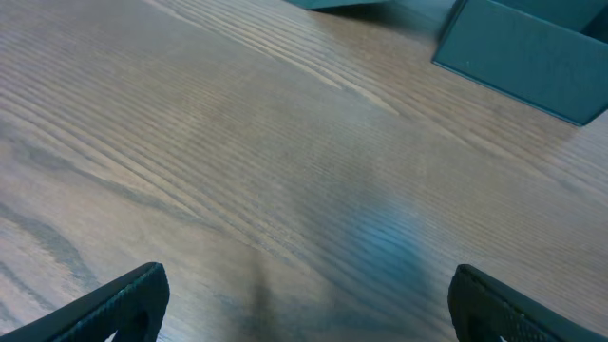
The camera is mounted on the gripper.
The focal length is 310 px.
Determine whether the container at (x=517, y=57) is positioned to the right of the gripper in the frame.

yes

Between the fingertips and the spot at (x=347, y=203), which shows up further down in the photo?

the fingertips

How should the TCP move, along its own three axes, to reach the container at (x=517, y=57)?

right by 21.4 cm, up by 3.9 cm, forward by 25.8 cm

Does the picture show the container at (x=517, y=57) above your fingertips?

yes

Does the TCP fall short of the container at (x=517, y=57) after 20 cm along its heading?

yes

